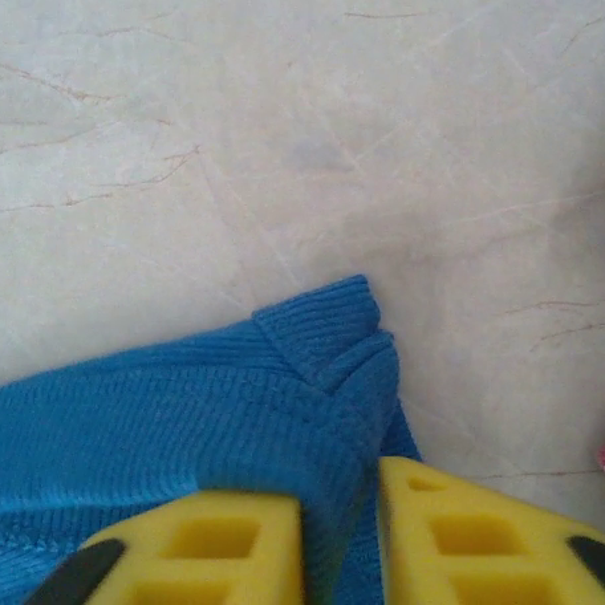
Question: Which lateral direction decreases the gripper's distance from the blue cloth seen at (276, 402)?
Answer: left

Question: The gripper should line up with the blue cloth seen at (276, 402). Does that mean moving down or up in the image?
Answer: up

